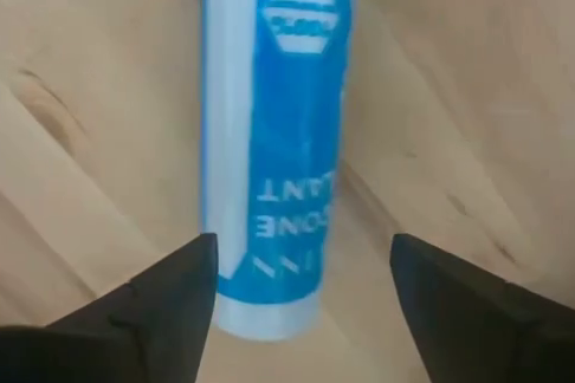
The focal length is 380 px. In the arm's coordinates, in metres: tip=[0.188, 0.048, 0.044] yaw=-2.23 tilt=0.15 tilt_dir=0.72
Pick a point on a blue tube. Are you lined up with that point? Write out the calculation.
Blue tube: at (278, 147)
Spot straight below the gripper: (313, 221)
Error right in the picture: about -0.012 m
Error up in the picture: about 0.026 m
Picture right, in the arm's axes = (cos(yaw), sin(yaw)) = (cos(-2.23), sin(-2.23)) = (-0.612, -0.790)
Picture up, in the arm's axes = (-sin(yaw), cos(yaw)) = (0.790, -0.612)
Move = error right * picture right + error up * picture up = -0.012 * (-0.612, -0.790) + 0.026 * (0.790, -0.612) = (0.028, -0.006) m
Goal = tip + move = (0.188, 0.048) + (0.028, -0.006) = (0.216, 0.042) m
Distance to move = sqrt(0.028^2 + (-0.006)^2) = 0.029 m
Lined up (within 0.02 m)? 0.029 >= 0.02, so no
